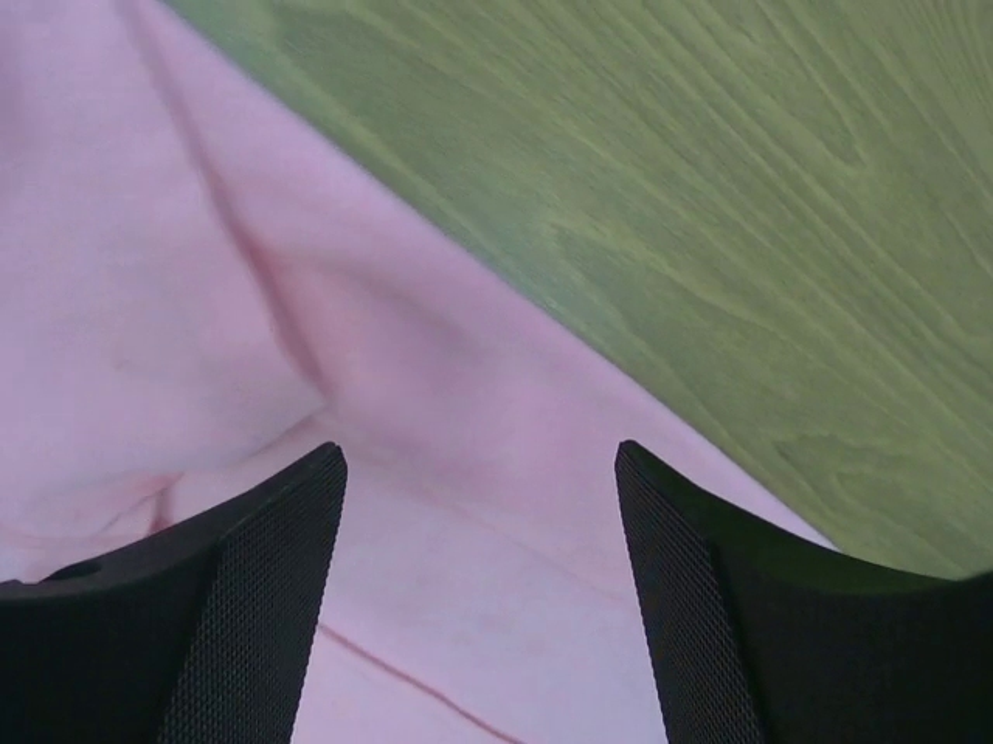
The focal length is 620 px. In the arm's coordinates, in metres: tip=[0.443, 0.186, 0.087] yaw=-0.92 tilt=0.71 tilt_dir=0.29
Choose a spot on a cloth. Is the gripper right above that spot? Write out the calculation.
Cloth: pixel (225, 303)
Going straight down, the gripper lands at: (432, 398)
Gap right in the image ≈ -0.060 m
Gap up in the image ≈ 0.034 m
Image right, in the arm's axes = (cos(yaw), sin(yaw)) = (cos(-0.92), sin(-0.92)) = (0.606, -0.796)
Image up, in the arm's axes = (-sin(yaw), cos(yaw)) = (0.796, 0.606)
Move = gap right * image right + gap up * image up = -0.060 * (0.606, -0.796) + 0.034 * (0.796, 0.606) = (-0.009, 0.068) m
New position = tip + move = (0.443, 0.186) + (-0.009, 0.068) = (0.434, 0.254) m
Distance to move = sqrt((-0.009)^2 + 0.068^2) = 0.069 m
Lined up (within 0.02 m)? 0.069 >= 0.02, so no
